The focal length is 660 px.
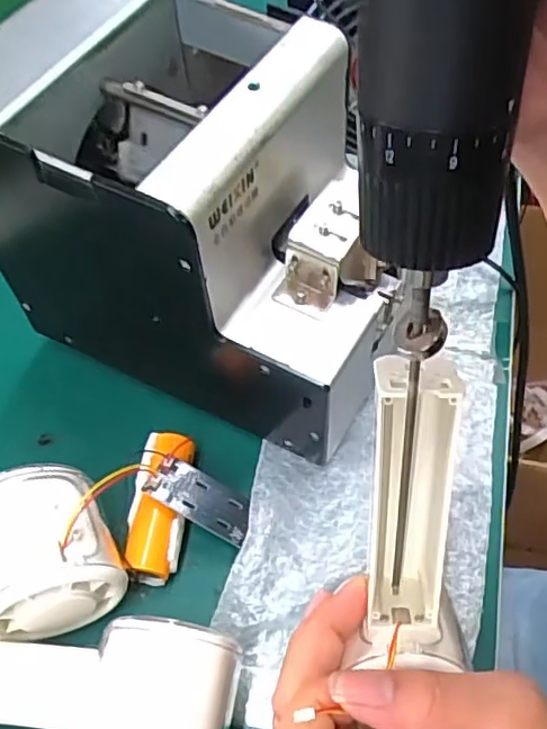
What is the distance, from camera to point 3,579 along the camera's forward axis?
0.260 metres

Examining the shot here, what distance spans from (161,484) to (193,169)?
0.459ft

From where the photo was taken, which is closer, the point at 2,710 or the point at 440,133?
the point at 440,133

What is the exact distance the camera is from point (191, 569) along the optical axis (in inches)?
12.42

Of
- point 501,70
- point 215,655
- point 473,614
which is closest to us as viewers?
point 501,70

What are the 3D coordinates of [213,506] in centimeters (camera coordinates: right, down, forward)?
(-2.8, 6.9, 31.2)

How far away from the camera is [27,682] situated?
26.5cm

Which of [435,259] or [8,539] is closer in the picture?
[435,259]

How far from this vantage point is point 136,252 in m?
0.278

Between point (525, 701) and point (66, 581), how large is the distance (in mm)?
180

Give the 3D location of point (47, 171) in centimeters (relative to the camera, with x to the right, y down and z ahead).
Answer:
(-8.1, -6.8, 26.6)

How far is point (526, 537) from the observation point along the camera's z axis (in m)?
0.788

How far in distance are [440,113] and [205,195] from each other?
0.128 meters

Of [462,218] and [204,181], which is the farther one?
[204,181]

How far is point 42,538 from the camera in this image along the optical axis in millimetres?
274

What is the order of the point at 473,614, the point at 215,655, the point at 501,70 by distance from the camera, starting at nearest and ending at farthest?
the point at 501,70 < the point at 215,655 < the point at 473,614

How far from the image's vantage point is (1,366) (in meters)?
0.385

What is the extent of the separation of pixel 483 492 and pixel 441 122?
8.96 inches

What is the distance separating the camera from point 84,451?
359 millimetres

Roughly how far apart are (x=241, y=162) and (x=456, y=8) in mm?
140

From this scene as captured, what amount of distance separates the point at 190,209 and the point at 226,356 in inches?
2.98

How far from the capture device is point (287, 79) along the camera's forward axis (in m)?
0.280

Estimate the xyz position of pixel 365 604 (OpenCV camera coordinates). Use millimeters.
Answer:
(34, 91, 236)
